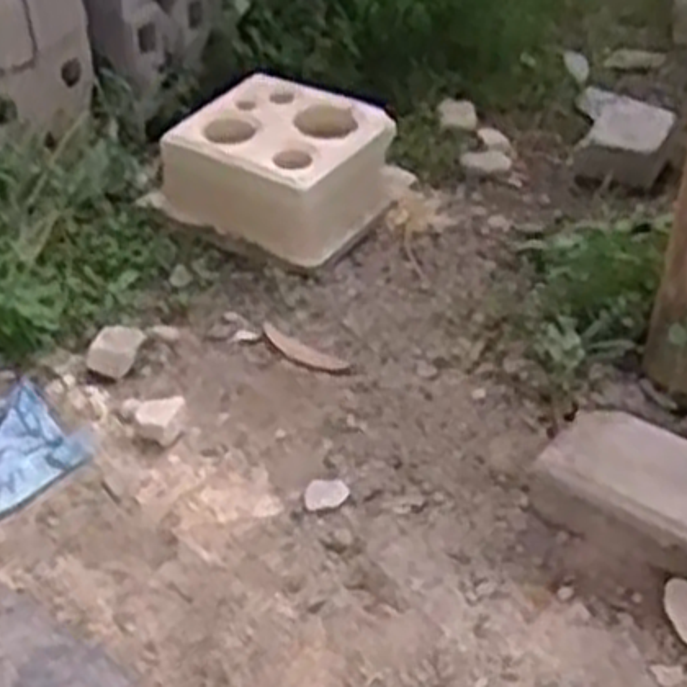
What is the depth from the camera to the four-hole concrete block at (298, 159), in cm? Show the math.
Edge pixels: (162, 136), (391, 202)
True size across the line of sight ≈ 28.0 cm
Size in pixels = √((391 − 162)² + (202 − 136)²) = 238 px
Focal length ≈ 1270 px
Distance = focal length × true size ÷ size in pixels = 1270 × 28.0 ÷ 238 = 149.4 cm
